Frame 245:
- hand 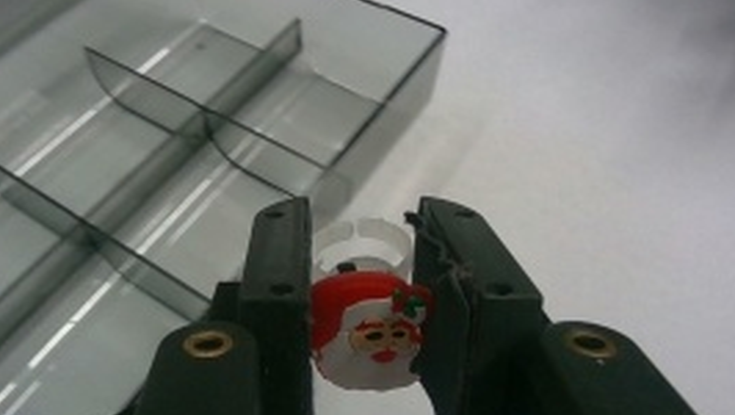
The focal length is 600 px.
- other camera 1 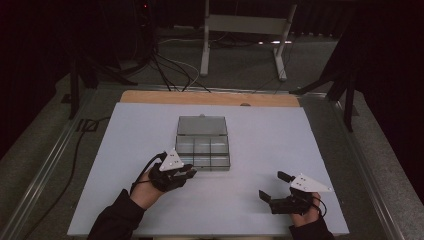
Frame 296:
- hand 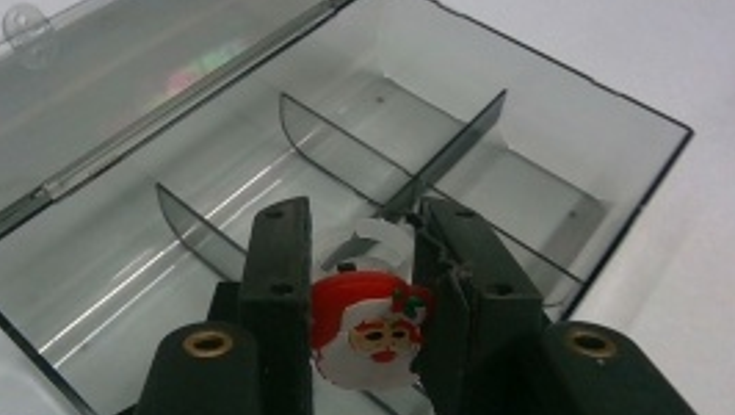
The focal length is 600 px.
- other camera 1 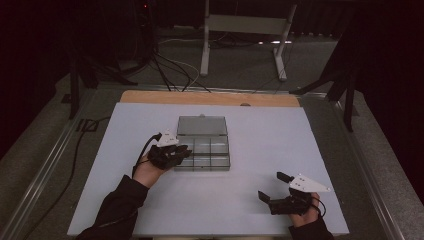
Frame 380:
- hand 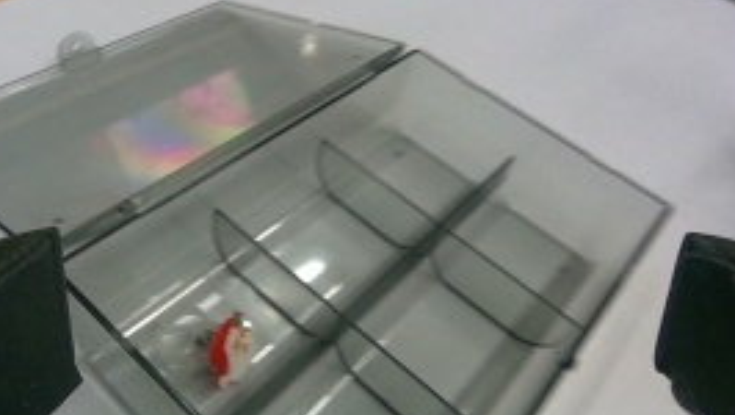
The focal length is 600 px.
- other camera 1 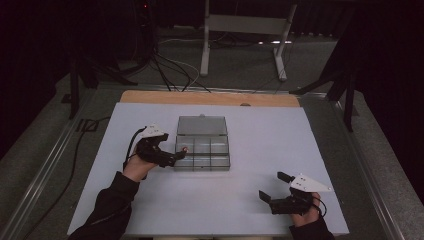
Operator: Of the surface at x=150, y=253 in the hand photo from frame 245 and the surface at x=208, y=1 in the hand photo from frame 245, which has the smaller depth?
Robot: The surface at x=150, y=253 in the hand photo from frame 245.
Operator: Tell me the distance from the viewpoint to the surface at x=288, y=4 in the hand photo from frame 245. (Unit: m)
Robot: 0.239 m.
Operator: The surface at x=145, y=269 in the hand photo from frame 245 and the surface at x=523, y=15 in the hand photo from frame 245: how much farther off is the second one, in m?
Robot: 0.122 m.
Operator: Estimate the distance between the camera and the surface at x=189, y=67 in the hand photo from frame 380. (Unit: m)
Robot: 0.296 m.
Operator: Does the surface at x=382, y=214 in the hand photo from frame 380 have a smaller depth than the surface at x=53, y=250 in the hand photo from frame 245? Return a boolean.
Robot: False
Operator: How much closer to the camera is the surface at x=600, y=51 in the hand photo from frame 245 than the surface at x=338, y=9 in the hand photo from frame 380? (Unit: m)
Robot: 0.083 m.
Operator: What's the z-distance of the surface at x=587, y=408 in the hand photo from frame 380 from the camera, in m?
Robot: 0.224 m.
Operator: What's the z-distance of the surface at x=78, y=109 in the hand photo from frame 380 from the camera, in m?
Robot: 0.259 m.
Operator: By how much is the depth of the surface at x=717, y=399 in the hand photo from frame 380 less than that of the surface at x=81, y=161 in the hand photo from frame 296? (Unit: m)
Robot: 0.083 m.
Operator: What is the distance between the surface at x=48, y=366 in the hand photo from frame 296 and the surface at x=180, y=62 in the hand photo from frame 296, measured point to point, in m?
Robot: 0.147 m.
